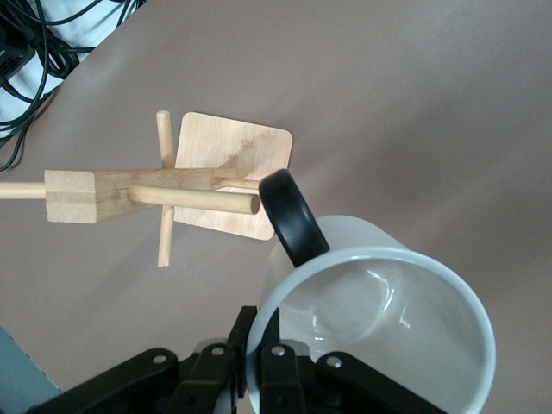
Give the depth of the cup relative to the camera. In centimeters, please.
20.5
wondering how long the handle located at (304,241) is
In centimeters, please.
3.6
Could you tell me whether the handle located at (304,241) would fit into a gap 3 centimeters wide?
yes
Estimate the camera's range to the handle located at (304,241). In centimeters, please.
12.5
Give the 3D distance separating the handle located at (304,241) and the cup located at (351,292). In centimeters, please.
9.6
